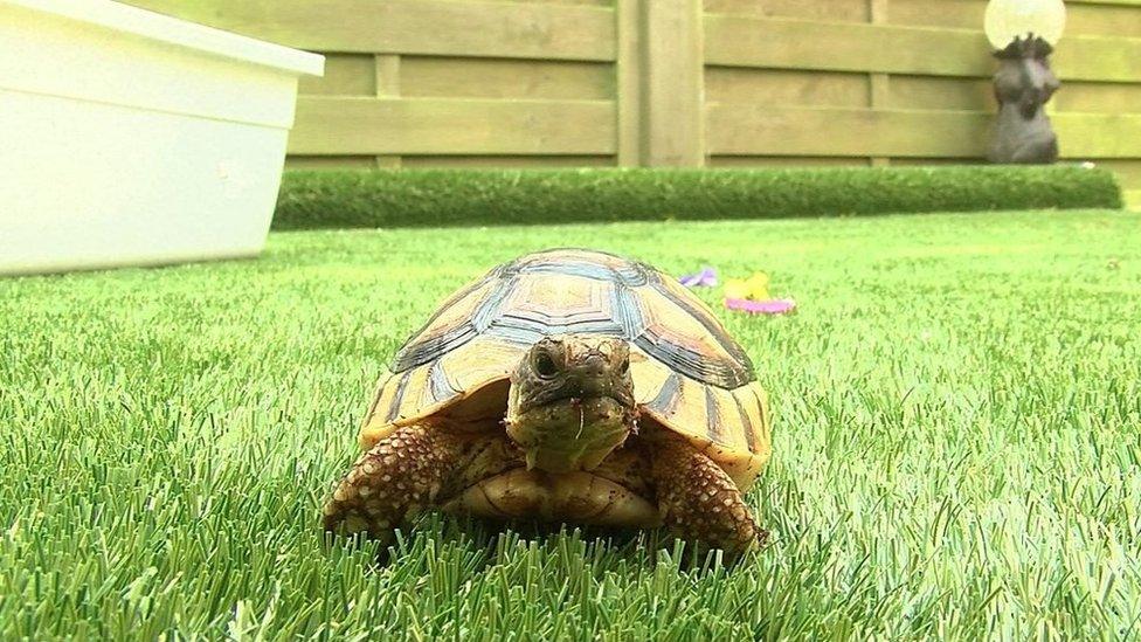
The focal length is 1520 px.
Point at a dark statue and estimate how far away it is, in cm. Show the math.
Position in the image: (1024, 103)
Opposite edges: (1023, 161), (1028, 35)
Size in the image = √((1028 - 1023)² + (161 - 35)²) = 126 px
Actual size ≈ 30.0 cm
Distance from the camera = focal length × actual size / size in the image = 1520 × 30.0 / 126 = 361.9 cm
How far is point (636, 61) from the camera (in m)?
3.386
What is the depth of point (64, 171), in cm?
194.0
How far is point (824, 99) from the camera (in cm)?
362.0
